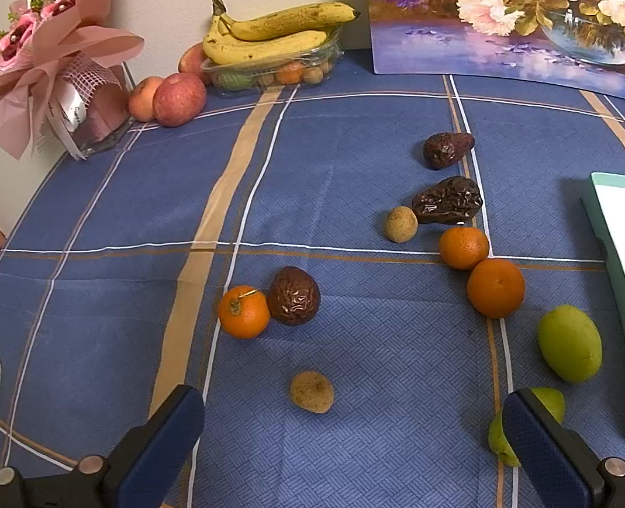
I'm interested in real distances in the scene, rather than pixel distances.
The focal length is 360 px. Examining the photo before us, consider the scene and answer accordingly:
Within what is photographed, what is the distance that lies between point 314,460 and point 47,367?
273 mm

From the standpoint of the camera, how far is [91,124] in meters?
0.439

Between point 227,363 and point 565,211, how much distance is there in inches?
11.81

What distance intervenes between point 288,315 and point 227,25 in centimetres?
44.3

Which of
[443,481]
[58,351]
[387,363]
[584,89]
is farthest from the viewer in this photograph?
[584,89]

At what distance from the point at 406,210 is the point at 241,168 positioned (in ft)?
0.599

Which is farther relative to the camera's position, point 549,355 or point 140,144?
point 140,144

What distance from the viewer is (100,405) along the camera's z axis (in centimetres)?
23.4

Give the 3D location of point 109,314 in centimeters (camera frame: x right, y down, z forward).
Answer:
(-18.6, 5.1, 28.4)

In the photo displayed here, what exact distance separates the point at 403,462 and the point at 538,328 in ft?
0.385

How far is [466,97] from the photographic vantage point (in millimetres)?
368

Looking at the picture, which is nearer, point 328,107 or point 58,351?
point 58,351

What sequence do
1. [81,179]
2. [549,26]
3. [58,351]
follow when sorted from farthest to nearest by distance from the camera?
[81,179], [549,26], [58,351]

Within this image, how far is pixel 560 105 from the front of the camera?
0.339 m

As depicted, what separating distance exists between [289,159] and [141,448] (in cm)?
31.2

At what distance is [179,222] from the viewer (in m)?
0.330

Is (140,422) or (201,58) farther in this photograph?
(201,58)

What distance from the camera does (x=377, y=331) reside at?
9.00 inches

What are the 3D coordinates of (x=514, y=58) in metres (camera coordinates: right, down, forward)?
(0.256, -0.266, 0.367)

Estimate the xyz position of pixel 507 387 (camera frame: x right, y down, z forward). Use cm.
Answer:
(12.0, 8.2, 18.7)

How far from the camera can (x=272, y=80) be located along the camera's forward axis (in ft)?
1.495

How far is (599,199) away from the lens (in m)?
0.218

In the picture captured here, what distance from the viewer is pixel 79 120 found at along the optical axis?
1.218 ft
